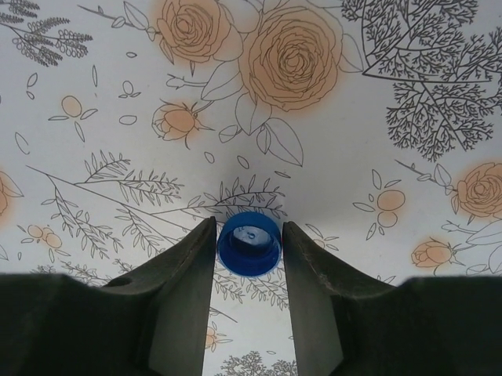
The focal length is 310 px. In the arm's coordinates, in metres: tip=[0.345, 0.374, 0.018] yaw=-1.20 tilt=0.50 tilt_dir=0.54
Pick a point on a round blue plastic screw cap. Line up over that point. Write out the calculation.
Round blue plastic screw cap: at (249, 244)
Where the gripper would land: (248, 226)
Gap right in the image ≈ 0.001 m
Gap up in the image ≈ -0.011 m
Image right, in the arm's axes = (cos(yaw), sin(yaw)) = (cos(-1.20), sin(-1.20)) = (0.362, -0.932)
Image up, in the arm's axes = (-sin(yaw), cos(yaw)) = (0.932, 0.362)
Move = gap right × image right + gap up × image up = 0.001 × (0.362, -0.932) + (-0.011) × (0.932, 0.362) = (-0.010, -0.005) m
Goal = tip + move = (0.345, 0.374) + (-0.010, -0.005) = (0.335, 0.369) m
Distance to move = √((-0.010)² + (-0.005)²) = 0.011 m
Lined up before the move (within 0.02 m)? 0.011 < 0.02, so yes
